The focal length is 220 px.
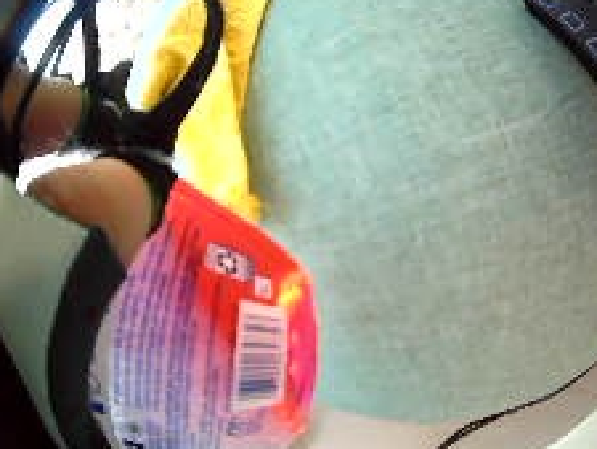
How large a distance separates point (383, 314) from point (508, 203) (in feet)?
0.287

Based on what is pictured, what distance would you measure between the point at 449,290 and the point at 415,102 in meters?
0.094

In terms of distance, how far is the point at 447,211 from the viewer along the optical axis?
82mm

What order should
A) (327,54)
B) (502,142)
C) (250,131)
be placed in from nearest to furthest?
(502,142) < (327,54) < (250,131)

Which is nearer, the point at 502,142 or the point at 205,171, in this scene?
the point at 502,142

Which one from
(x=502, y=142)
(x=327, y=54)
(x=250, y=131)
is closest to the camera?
(x=502, y=142)

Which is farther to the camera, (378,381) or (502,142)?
(378,381)

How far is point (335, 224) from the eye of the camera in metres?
0.115

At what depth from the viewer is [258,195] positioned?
5.59 inches

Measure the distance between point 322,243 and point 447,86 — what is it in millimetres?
105

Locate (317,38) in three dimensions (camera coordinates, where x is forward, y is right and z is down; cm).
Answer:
(9.8, 0.8, -11.1)

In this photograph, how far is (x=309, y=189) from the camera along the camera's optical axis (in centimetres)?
12.0

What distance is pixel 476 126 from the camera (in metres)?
0.067

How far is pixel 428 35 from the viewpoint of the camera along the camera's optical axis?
0.066 m

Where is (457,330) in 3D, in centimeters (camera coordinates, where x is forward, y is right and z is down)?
(8.8, 8.3, 6.1)

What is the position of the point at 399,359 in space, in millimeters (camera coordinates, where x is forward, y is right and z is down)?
(111, 60, 87)

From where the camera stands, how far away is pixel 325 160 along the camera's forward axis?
0.366 feet

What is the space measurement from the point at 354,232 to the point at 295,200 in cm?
3.9

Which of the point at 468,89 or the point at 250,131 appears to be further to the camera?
the point at 250,131

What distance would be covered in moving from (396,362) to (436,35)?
19.0 centimetres

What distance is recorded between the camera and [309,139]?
0.374ft

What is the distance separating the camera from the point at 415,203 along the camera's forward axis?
0.296 feet

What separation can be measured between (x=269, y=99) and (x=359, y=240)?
0.103 metres
